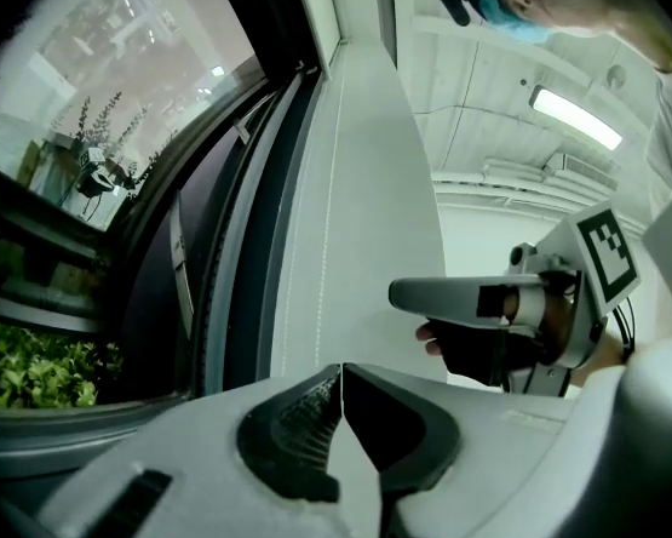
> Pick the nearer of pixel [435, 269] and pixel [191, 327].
pixel [191, 327]
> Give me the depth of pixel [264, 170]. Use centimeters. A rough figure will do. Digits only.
29
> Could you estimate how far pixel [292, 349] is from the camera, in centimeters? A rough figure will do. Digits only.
23
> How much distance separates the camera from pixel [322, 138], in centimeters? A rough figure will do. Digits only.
34
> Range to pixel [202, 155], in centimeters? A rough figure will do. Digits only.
32
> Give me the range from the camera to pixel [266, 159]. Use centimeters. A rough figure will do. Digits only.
30
